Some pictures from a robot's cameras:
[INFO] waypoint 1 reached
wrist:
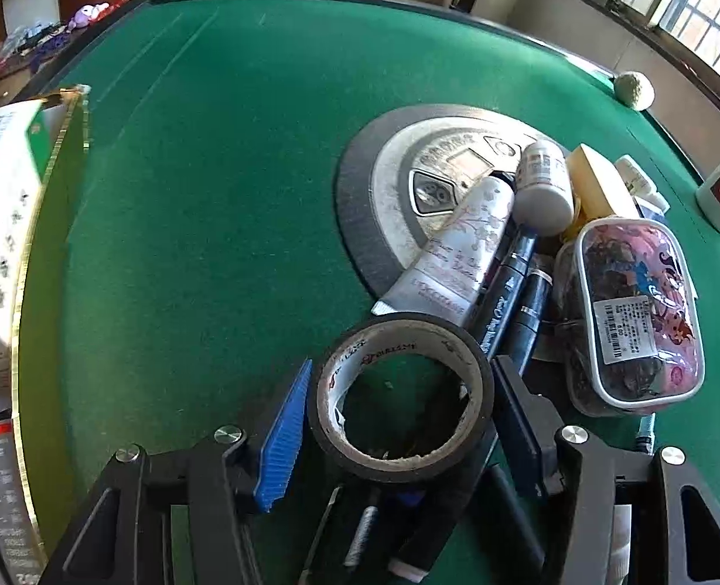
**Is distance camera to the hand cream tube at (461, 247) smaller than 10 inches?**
yes

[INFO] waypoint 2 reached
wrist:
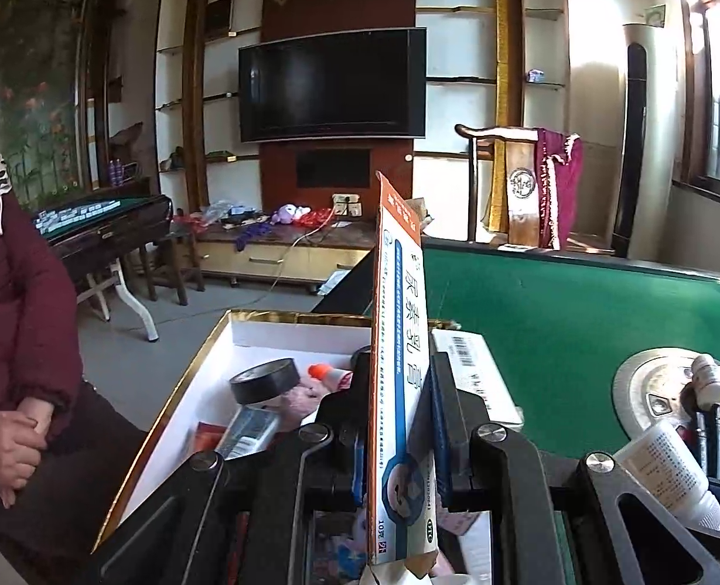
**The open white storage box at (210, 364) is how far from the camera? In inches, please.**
10.6 inches.

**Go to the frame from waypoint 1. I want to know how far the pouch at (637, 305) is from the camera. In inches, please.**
Maybe 4.8 inches.

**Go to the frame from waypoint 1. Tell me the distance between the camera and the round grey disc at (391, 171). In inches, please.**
It's roughly 7.8 inches from the lens.

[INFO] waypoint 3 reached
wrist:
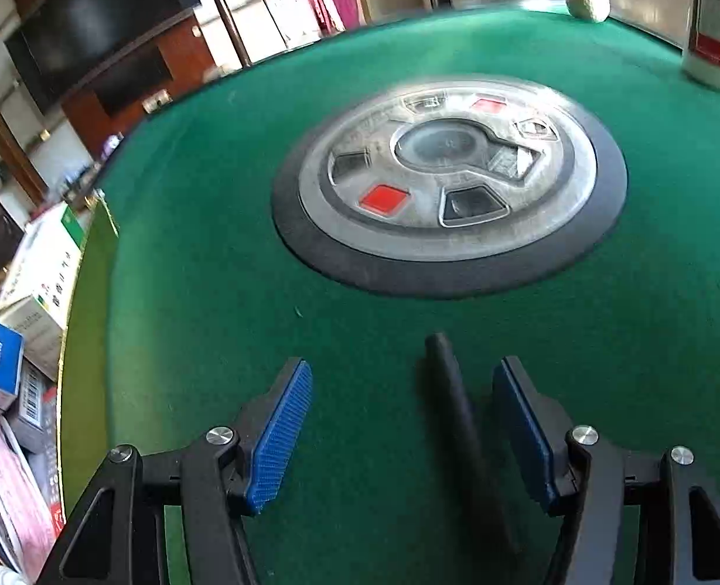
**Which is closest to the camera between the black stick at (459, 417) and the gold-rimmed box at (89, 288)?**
The black stick is in front.

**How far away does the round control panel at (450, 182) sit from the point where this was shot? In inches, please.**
7.1 inches or so.

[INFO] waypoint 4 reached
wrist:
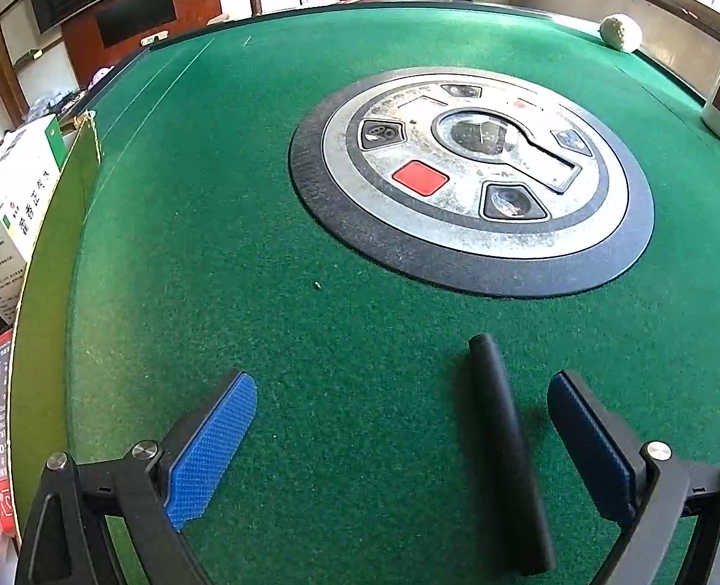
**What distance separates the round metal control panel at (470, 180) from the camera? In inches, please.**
Approximately 6.5 inches.

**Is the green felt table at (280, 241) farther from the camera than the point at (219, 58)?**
no

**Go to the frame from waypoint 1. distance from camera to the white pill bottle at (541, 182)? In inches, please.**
Looks like 6.6 inches.

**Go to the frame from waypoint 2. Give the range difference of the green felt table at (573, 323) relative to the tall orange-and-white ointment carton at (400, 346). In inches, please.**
Roughly 11.0 inches farther from the camera.

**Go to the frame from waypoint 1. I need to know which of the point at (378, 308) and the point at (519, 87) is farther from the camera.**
The more distant is the point at (519, 87).

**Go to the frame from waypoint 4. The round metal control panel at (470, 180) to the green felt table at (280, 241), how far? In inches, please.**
About 3.8 inches, straight-line.

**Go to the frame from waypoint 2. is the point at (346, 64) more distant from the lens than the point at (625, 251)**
yes

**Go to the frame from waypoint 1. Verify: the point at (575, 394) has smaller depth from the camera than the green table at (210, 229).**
yes

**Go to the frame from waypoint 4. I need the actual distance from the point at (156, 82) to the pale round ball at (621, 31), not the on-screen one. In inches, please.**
Estimated: 24.0 inches.

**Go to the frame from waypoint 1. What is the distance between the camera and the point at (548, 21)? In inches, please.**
I'd estimate 45.0 inches.

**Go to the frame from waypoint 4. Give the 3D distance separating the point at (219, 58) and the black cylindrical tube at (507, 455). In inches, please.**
That's roughly 16.8 inches.

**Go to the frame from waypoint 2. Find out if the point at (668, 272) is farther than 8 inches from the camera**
yes

